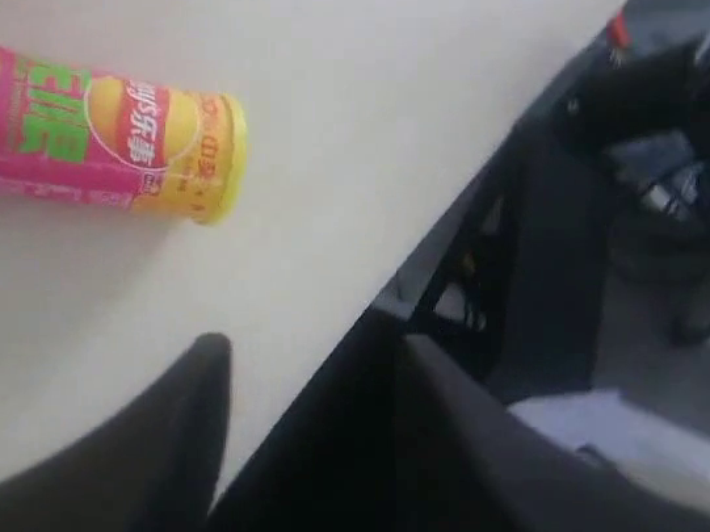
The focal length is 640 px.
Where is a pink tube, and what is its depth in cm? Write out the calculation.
Pixel: (71, 139)
Edges: (64, 199), (83, 70)
Size in pixels = √((83 − 64)² + (199 − 70)²) = 130 px
Actual size ≈ 5.9 cm
Distance = focal length × actual size ÷ size in pixels = 640 × 5.9 ÷ 130 = 29.0 cm
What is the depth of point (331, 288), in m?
0.404
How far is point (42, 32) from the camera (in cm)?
34.8
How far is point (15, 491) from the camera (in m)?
0.070
